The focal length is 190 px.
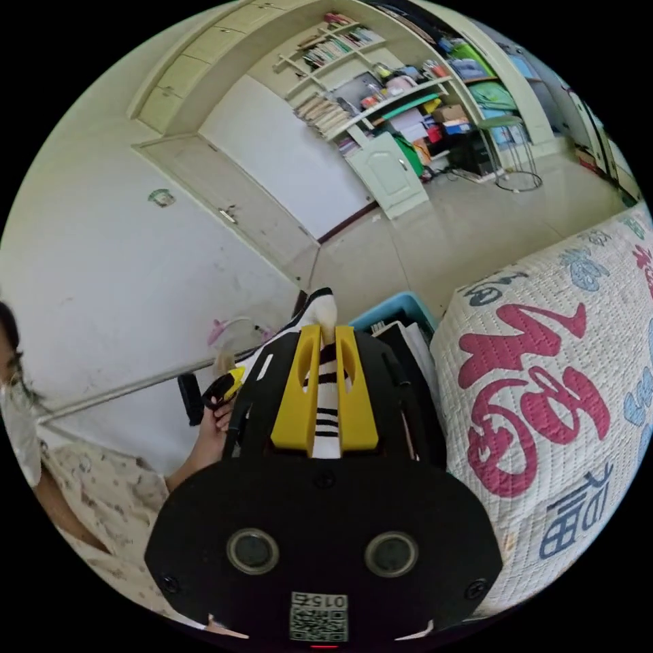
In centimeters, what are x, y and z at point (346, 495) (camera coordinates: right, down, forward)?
(0.6, 4.5, 4.0)

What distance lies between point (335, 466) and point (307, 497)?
0.039 ft

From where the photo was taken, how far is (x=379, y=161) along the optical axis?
1.53m

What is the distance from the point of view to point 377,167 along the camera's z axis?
1.59 m

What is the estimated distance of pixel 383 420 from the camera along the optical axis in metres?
0.07

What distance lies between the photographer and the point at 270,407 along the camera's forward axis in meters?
0.07

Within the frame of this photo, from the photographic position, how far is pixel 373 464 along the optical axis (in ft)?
0.15

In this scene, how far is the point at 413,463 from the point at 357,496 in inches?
0.78

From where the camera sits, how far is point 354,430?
0.205 feet

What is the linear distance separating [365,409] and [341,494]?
0.03m

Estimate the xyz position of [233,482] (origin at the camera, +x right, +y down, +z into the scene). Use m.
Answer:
(-0.026, 0.044, 0.041)

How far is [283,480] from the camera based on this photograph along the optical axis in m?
0.04

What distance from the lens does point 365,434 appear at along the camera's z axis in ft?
0.20

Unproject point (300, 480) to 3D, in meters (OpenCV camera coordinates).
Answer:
(-0.007, 0.042, 0.044)

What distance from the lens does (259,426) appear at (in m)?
0.06
